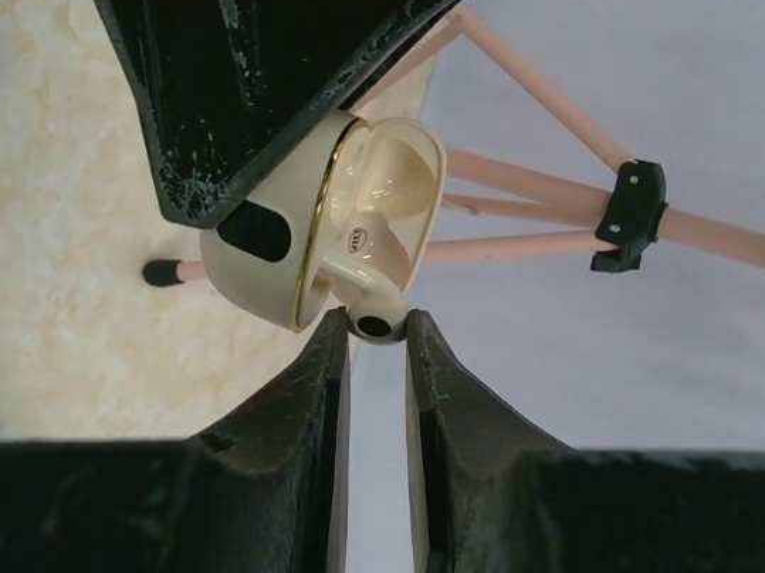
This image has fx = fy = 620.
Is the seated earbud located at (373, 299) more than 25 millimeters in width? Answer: no
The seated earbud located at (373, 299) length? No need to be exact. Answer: Probably 1 inch.
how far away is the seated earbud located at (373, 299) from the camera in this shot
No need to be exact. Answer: That's 6 inches.
